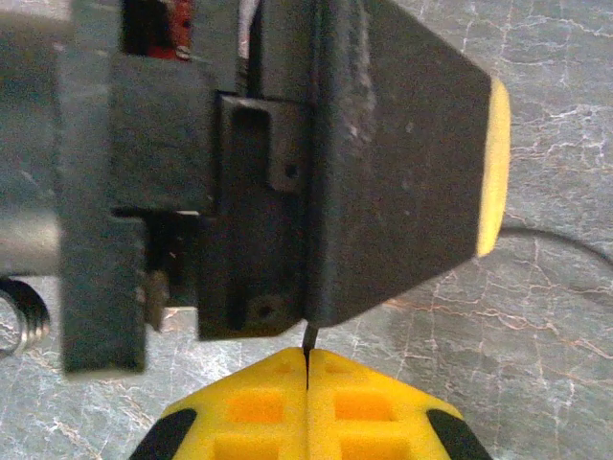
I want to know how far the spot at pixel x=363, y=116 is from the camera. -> 0.061 meters
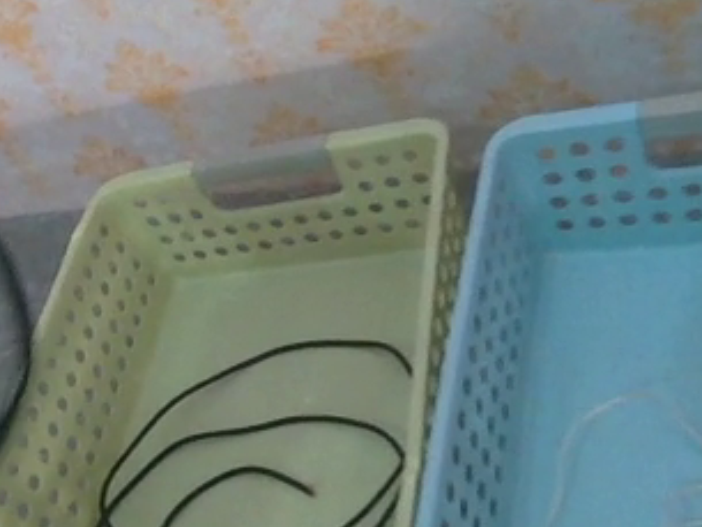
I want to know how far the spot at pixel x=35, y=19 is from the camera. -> 0.515 meters
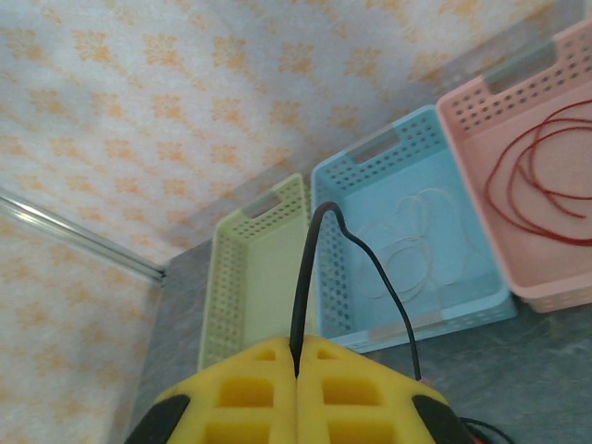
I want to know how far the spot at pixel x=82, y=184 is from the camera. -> 0.713 meters
